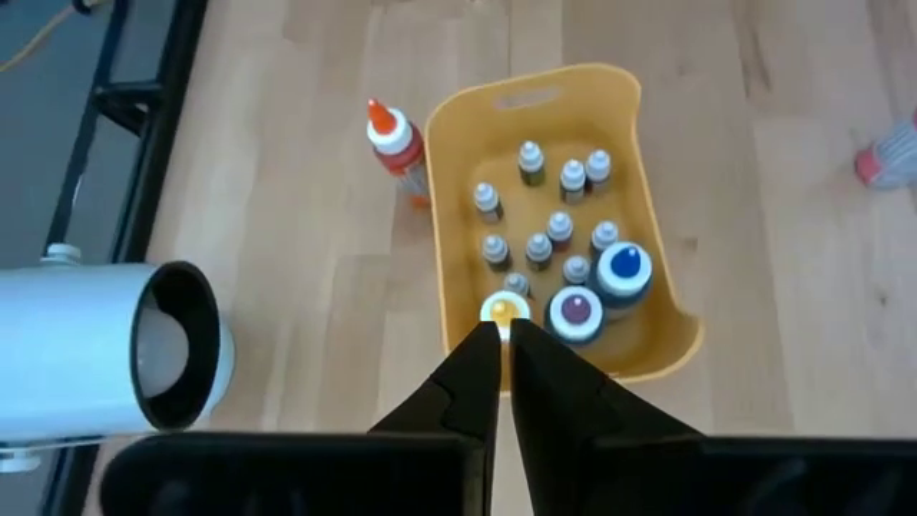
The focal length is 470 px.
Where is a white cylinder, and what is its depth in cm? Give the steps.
Location: (75, 308)
Endpoints: (105, 266), (111, 432)
Span in pixels = sqrt((111 - 105)**2 + (432 - 266)**2) = 166 px
Physical span ~ 9.5 cm
Depth = focal length * physical span / span in pixels = 470 * 9.5 / 166 = 26.9 cm
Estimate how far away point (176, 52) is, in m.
0.468
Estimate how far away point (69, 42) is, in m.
1.781
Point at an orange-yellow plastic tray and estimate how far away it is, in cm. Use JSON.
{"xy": [568, 108], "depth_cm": 33.4}
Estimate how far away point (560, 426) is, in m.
0.067
